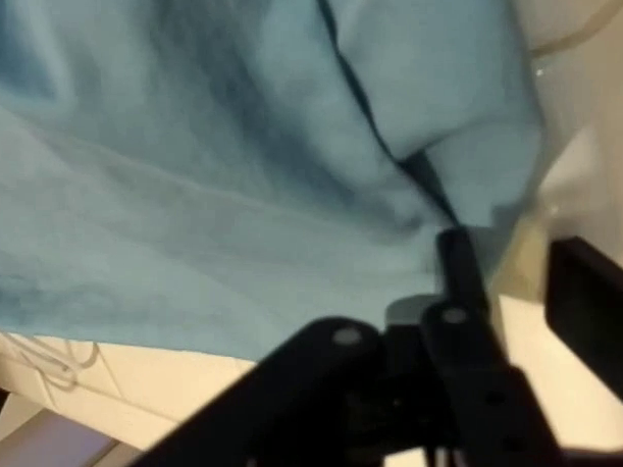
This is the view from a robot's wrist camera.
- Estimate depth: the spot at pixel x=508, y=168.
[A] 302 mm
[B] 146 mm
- B
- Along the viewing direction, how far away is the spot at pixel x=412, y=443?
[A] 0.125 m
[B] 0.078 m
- A
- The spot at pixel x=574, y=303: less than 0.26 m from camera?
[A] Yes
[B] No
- A
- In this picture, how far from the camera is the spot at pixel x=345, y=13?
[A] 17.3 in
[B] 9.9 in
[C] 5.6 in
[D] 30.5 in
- C
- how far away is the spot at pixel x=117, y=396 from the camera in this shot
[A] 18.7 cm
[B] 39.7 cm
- B
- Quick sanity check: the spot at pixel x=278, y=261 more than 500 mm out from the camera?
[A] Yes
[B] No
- B
